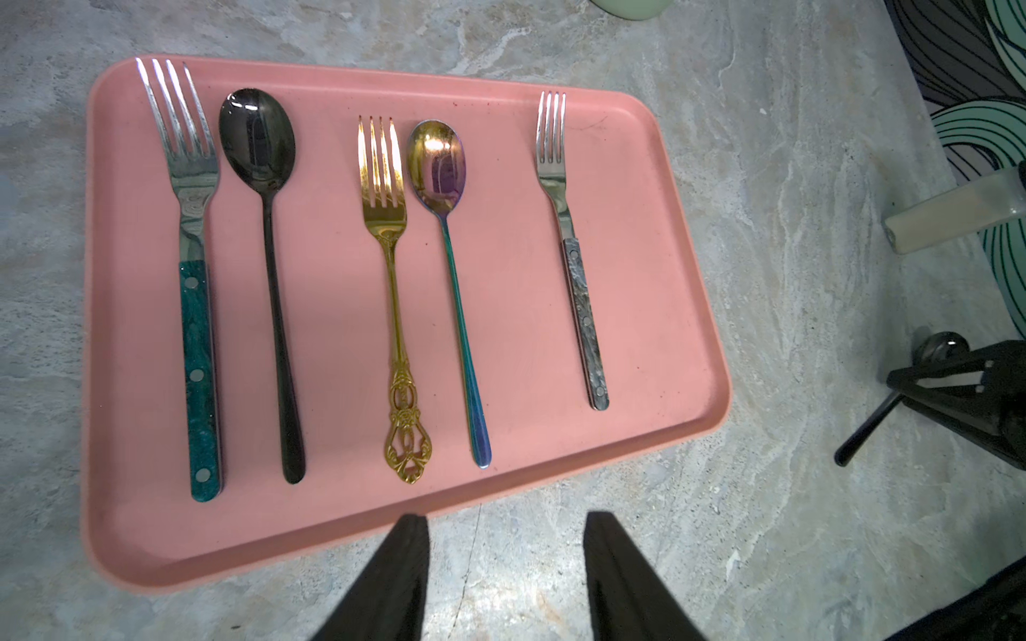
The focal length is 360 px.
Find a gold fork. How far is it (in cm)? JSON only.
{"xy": [389, 233], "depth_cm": 23.0}
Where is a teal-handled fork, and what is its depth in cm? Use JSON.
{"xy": [196, 343], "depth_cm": 18.6}
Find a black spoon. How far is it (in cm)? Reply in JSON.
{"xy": [258, 139], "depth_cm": 20.8}
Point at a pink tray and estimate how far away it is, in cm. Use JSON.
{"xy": [655, 333], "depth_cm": 27.8}
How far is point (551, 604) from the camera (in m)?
0.216
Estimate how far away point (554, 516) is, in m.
0.228
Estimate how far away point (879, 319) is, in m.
0.364
